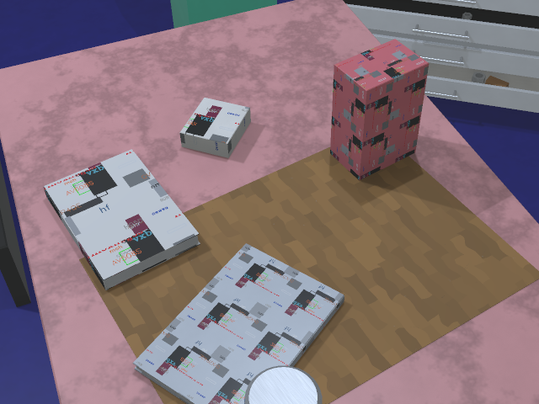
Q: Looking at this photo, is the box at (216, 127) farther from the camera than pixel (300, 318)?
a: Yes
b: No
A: a
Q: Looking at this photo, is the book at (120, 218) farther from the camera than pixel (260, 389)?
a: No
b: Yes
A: b
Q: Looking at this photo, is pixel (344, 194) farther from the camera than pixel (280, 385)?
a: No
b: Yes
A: b
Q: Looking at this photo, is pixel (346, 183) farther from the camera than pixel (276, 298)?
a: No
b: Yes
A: b
